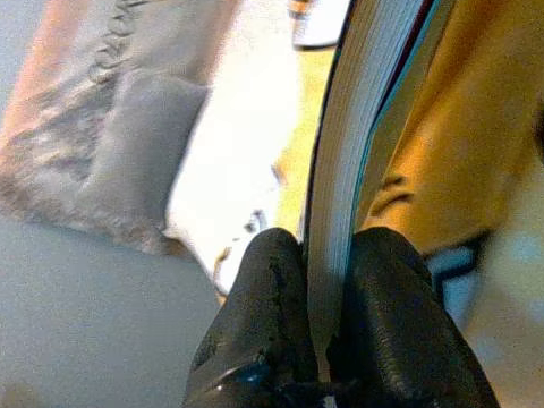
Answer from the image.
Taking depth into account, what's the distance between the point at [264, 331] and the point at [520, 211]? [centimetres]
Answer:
About 15.6 cm.
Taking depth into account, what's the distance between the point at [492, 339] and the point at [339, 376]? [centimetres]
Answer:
About 12.7 cm.
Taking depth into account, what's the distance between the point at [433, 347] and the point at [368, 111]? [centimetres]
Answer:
About 3.5 cm.
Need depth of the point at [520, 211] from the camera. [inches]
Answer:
Roughly 7.2 in.
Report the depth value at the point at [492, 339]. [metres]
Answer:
Estimated at 0.175 m.
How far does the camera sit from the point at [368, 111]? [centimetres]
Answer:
About 6.7 cm.
